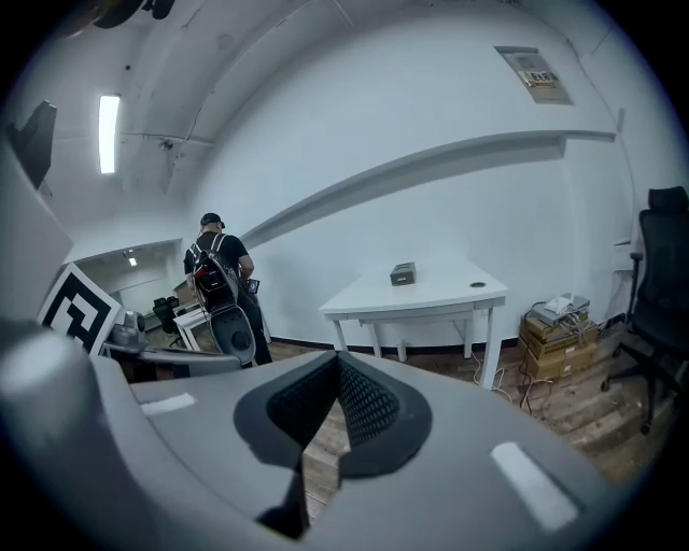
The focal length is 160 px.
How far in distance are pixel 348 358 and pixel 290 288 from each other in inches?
70.48

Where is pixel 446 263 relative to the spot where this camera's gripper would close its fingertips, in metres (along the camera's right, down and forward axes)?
(0.743, -0.110, 0.918)

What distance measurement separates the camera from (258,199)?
149.9 centimetres

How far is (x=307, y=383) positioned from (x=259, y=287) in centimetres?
225.9

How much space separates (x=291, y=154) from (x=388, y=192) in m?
0.906

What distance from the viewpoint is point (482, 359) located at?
914mm

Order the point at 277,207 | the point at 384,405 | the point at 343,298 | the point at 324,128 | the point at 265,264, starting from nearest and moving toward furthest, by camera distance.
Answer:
the point at 384,405 < the point at 343,298 < the point at 324,128 < the point at 277,207 < the point at 265,264

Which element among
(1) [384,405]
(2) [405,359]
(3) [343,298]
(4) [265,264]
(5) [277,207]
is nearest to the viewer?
(1) [384,405]

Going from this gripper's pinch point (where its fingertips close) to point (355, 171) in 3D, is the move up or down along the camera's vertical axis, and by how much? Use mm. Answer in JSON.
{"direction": "up", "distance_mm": 745}

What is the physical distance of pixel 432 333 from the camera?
1148mm

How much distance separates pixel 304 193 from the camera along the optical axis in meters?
1.245

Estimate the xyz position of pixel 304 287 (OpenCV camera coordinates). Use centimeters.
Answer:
(-38.8, 17.5, 167.9)

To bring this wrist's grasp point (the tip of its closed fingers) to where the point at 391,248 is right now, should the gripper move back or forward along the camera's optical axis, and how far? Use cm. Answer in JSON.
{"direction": "forward", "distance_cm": 108.1}

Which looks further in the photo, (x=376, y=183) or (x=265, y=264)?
(x=265, y=264)

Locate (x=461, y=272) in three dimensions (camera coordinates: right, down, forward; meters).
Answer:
(0.641, 0.008, 0.754)

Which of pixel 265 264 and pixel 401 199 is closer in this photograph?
pixel 401 199

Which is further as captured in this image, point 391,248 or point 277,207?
point 277,207

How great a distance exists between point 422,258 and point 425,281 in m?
0.367

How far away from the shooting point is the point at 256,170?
1437 mm

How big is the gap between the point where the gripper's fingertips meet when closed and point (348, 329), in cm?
149.1

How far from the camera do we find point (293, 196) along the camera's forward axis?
1300 mm

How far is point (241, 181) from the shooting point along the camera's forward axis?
1576 mm

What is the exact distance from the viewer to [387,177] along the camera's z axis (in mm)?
1076

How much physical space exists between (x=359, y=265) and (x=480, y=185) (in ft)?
3.518

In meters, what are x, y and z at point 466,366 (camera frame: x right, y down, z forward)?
(0.939, 0.713, 0.936)

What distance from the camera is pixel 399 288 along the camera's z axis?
80.1 centimetres

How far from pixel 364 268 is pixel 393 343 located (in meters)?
0.712
